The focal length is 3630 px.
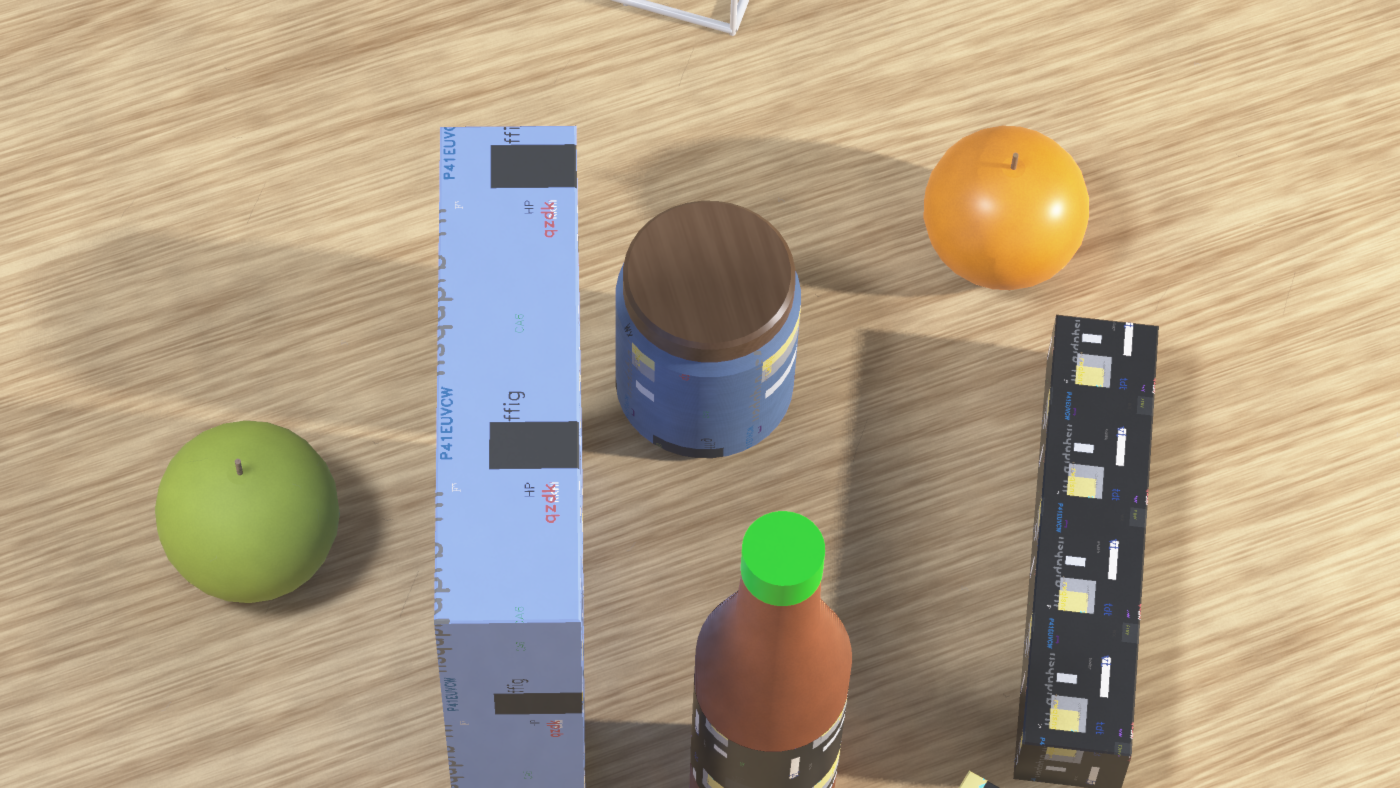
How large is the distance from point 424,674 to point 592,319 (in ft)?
0.611

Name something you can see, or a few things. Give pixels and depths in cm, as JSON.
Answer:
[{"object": "jar", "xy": [706, 329], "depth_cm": 150.0}, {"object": "box", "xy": [1087, 555], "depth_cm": 152.1}]

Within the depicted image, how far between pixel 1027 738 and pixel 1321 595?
6.41 inches

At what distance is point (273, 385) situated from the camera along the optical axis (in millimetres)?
1596

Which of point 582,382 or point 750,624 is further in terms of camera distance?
point 582,382

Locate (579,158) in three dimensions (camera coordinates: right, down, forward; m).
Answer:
(-0.055, -0.107, 1.656)

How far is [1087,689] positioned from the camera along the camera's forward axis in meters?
1.492

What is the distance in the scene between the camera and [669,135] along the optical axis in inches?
65.46

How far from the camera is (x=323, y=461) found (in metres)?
1.526

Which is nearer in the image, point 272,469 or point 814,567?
point 814,567

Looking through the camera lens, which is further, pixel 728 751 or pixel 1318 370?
pixel 1318 370

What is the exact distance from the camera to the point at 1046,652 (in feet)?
4.920

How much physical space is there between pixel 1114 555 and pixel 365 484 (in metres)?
0.324

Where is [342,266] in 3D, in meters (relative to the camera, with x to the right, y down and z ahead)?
(-0.160, -0.057, 1.626)

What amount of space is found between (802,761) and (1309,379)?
339 millimetres

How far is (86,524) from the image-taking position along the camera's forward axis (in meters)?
1.562

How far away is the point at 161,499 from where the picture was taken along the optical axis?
1510 mm

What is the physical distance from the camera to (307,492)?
1.503 metres
